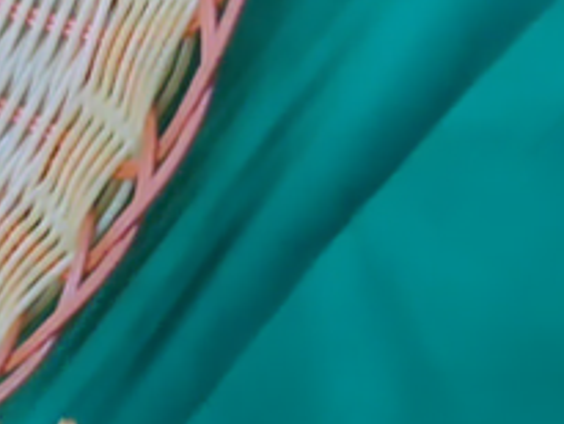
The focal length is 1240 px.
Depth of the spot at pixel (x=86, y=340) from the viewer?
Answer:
approximately 29.4 cm
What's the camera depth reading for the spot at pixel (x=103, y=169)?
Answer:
approximately 27.0 cm
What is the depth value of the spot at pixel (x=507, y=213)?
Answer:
approximately 29.5 cm
